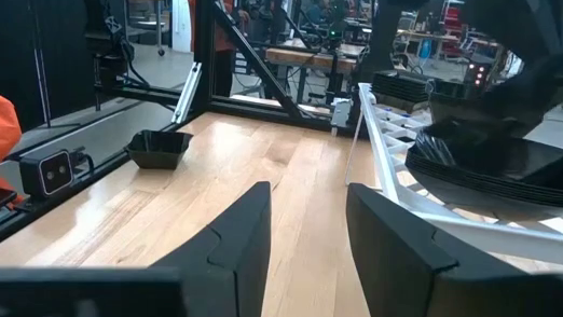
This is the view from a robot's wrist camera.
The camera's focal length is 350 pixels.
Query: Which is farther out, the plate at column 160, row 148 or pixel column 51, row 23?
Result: pixel column 51, row 23
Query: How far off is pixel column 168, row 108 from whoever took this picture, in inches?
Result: approximately 34.3 inches
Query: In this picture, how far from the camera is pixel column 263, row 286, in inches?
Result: approximately 3.6 inches
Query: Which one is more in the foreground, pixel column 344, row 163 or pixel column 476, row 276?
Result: pixel column 476, row 276
